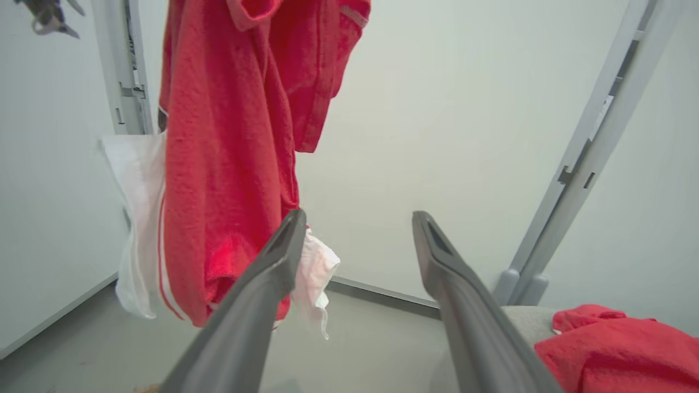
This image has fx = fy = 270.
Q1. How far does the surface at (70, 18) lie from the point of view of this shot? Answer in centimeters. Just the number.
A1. 43.1

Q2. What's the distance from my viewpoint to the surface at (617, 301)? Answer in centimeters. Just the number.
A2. 60.7

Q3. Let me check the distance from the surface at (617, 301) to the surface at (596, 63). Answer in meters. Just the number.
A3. 0.548

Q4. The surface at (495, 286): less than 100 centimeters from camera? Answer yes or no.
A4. yes

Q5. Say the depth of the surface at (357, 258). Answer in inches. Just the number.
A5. 28.2

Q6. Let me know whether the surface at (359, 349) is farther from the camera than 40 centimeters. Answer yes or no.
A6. yes

